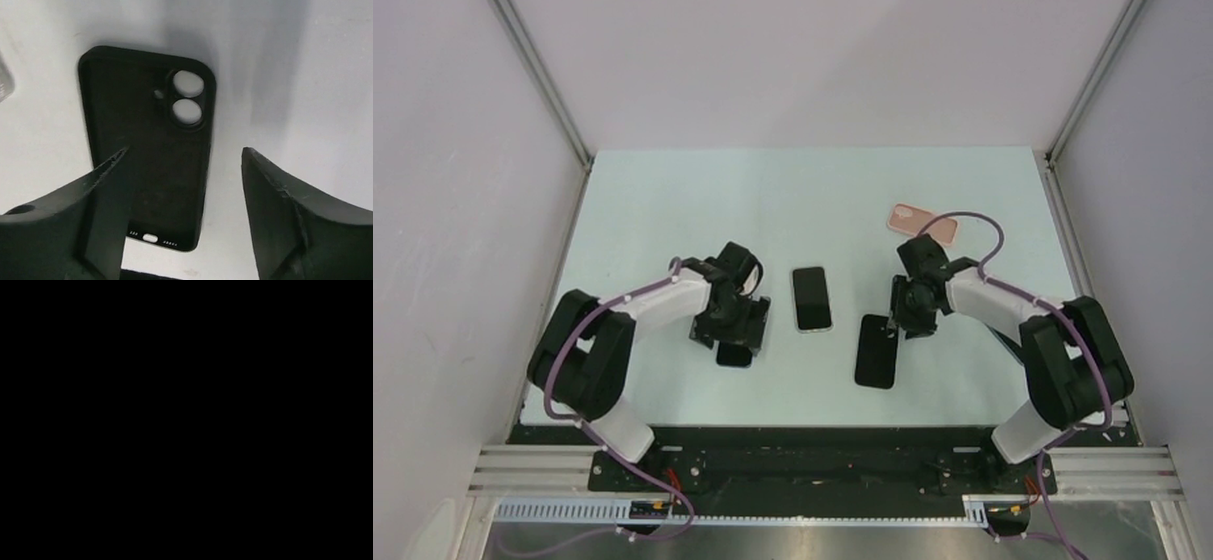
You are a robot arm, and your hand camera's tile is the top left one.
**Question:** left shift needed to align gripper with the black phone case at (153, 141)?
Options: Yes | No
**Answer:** Yes

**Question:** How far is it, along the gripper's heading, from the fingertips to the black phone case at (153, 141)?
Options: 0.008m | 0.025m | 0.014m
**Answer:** 0.025m

